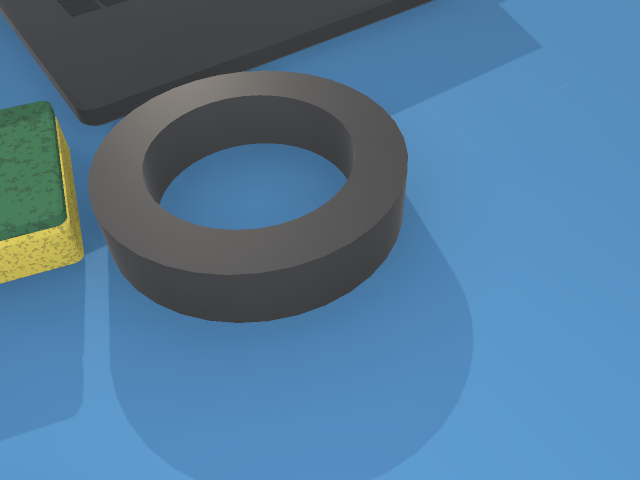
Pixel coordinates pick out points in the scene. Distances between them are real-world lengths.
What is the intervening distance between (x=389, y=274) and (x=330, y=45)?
159 millimetres

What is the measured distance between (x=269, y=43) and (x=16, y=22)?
0.138 m

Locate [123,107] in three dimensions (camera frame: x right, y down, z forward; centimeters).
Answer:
(-8.8, -6.0, 27.3)

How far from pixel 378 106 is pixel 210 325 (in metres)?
0.106

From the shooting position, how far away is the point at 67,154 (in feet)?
0.814

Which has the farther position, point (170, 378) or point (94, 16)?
point (94, 16)

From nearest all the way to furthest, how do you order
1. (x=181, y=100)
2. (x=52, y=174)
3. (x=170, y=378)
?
(x=170, y=378)
(x=52, y=174)
(x=181, y=100)

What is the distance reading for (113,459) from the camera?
166mm

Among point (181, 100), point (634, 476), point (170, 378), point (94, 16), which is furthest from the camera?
point (94, 16)

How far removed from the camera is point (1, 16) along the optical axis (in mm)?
351

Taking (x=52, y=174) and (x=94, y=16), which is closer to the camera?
(x=52, y=174)

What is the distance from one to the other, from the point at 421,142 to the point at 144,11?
0.564 ft

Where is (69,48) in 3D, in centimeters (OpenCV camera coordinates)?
(-12.3, -9.4, 29.9)

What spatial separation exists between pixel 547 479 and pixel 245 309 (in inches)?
3.86

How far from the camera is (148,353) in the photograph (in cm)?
18.9

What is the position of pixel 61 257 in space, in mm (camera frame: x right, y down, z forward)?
(-89, 6, 210)

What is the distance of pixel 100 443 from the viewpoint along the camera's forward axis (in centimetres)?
16.9

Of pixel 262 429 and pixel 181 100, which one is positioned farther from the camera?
pixel 181 100

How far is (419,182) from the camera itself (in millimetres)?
241

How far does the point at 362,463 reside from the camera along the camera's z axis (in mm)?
163

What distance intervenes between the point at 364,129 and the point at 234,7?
14.3 cm

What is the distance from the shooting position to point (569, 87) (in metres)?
0.284

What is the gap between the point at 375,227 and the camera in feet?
0.631
